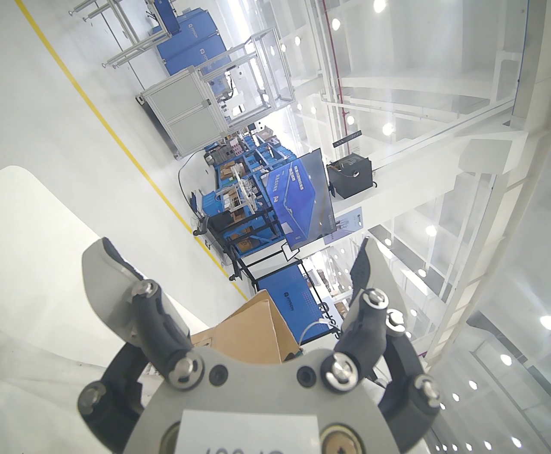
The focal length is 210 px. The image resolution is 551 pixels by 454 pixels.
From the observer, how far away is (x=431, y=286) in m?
5.102

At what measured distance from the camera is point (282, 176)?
237.0 centimetres

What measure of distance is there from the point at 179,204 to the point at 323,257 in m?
5.919

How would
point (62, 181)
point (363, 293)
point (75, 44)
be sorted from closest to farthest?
point (363, 293), point (62, 181), point (75, 44)

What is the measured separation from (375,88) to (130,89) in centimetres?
469.7

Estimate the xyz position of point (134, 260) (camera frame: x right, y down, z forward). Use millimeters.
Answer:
(-927, 219, 1438)

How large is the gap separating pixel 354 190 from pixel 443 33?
2.762 metres

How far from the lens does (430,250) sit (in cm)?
473.1

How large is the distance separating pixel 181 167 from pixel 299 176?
6.025 feet

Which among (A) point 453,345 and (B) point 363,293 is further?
(A) point 453,345

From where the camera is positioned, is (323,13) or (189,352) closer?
(189,352)

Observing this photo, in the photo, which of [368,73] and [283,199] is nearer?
[283,199]

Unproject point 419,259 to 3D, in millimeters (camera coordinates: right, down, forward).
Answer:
(3984, 767, 5133)

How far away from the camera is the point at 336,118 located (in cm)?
556.3

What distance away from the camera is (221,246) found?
3222mm

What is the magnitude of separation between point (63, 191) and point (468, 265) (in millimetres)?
5804

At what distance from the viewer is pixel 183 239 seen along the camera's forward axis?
2.311m

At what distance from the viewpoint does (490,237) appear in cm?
316.5

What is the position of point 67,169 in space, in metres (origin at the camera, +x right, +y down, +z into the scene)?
(-1.188, -0.364, 1.169)

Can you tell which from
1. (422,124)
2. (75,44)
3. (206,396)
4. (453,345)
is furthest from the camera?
(453,345)

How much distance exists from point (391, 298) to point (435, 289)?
21.985 ft

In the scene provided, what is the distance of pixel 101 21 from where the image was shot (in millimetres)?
2088

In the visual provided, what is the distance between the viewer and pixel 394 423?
0.062 m
